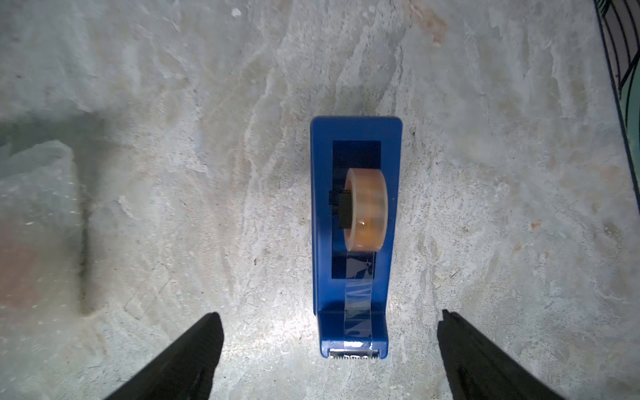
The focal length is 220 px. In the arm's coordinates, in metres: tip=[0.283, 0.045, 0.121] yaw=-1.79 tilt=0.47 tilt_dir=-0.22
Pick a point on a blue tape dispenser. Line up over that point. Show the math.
Blue tape dispenser: pixel (322, 207)
Spot straight below the gripper: (326, 276)
Gap right in the image ≈ -0.003 m
Gap up in the image ≈ 0.044 m
Image right, in the arm's axes = (cos(yaw), sin(yaw)) = (cos(-1.79), sin(-1.79)) = (-0.217, -0.976)
Image up, in the arm's axes = (-sin(yaw), cos(yaw)) = (0.976, -0.217)
Move = gap right * image right + gap up * image up = -0.003 * (-0.217, -0.976) + 0.044 * (0.976, -0.217) = (0.044, -0.007) m
Target = tip + move = (0.283, 0.045) + (0.044, -0.007) = (0.327, 0.038) m
Distance to move = sqrt(0.044^2 + (-0.007)^2) = 0.045 m
Lined up before the move (within 0.02 m)? 0.045 >= 0.02, so no
